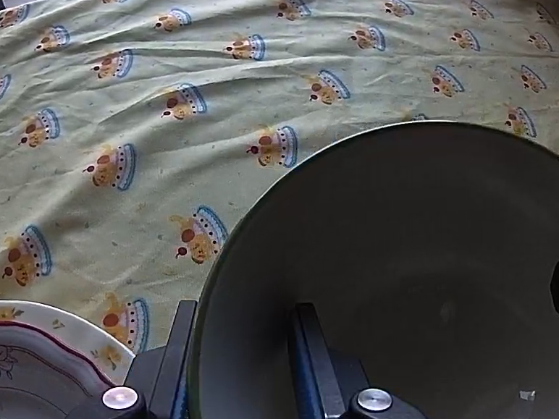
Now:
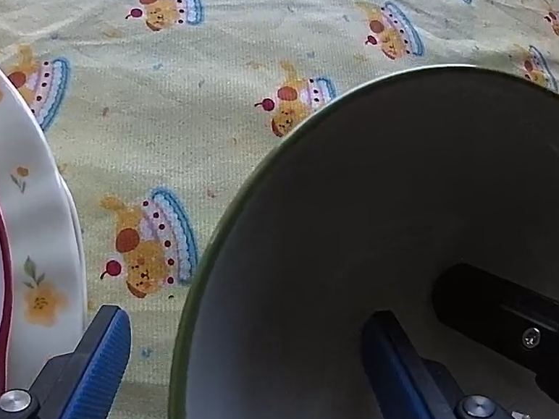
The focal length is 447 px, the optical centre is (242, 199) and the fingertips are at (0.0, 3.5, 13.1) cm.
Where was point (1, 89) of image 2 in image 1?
[118, 351]
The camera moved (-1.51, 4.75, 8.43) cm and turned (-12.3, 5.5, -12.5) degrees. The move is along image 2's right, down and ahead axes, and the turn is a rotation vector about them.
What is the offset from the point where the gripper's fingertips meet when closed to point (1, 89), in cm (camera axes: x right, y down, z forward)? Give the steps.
Same point in image 1: (118, 351)
Lens distortion: too large to triangulate
Depth by eye: about 12.0 cm
Right of the camera: about -7.4 cm
Down from the camera: about -3.4 cm
Offset = (right, down, depth) - fingertips = (-7.4, -3.4, 12.0) - (0.0, 3.5, 13.1) = (-7.4, -6.9, -1.1) cm
If I closed now, would that point be between the fingertips? no
